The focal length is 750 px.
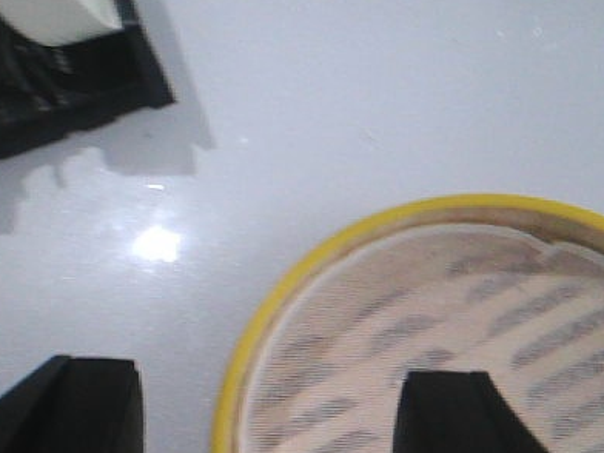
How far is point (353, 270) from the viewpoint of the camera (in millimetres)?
326

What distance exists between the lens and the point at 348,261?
0.324 meters

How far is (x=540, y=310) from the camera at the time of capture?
1.081 ft

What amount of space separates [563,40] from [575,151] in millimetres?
78

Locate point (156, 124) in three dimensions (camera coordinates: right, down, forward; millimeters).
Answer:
(-94, -66, 485)

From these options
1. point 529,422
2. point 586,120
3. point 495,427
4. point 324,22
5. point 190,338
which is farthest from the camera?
point 324,22

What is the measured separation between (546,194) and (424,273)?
14.9 cm

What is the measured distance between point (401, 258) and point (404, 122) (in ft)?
0.537

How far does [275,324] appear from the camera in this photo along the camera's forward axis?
0.310 metres

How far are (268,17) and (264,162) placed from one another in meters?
0.108

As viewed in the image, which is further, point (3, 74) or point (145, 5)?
point (145, 5)

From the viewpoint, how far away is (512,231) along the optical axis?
1.077ft

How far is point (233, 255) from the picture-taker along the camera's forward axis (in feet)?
1.464

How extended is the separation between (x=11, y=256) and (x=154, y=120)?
4.85 inches

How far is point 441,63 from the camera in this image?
19.20 inches

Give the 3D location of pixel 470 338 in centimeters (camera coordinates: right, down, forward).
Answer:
(7.2, 4.8, 32.8)

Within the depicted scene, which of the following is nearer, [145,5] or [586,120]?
[586,120]

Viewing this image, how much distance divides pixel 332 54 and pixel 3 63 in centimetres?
20.8

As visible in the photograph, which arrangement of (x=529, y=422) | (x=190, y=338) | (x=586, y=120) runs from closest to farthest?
1. (x=529, y=422)
2. (x=190, y=338)
3. (x=586, y=120)

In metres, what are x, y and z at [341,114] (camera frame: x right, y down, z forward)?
(0.025, -0.070, 0.479)

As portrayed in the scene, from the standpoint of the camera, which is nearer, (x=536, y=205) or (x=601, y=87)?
(x=536, y=205)

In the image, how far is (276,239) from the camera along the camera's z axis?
448 millimetres

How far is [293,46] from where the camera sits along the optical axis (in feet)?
1.643
